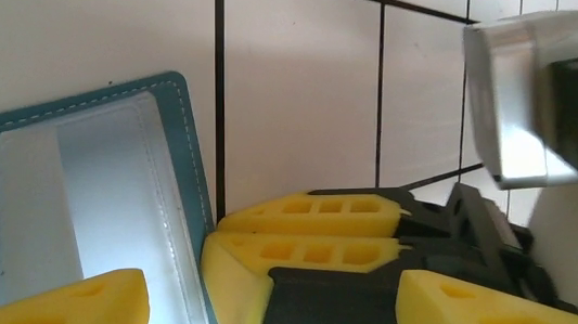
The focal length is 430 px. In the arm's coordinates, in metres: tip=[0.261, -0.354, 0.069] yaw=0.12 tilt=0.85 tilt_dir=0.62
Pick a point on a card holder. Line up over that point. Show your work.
Card holder: pixel (43, 204)
Going straight down, the gripper lands at: (151, 234)
Error right in the picture ≈ -0.030 m
Error up in the picture ≈ 0.016 m
Picture right, in the arm's axes = (cos(yaw), sin(yaw)) = (cos(0.12), sin(0.12)) = (0.993, 0.120)
Picture up, in the arm's axes = (-sin(yaw), cos(yaw)) = (-0.120, 0.993)
Move = error right · picture right + error up · picture up = -0.030 · (0.993, 0.120) + 0.016 · (-0.120, 0.993) = (-0.032, 0.012) m
Goal = tip + move = (0.261, -0.354) + (-0.032, 0.012) = (0.229, -0.342) m
Length of the move = √((-0.032)² + 0.012²) = 0.034 m
Lined up already (within 0.02 m)? 0.034 ≥ 0.02, so no
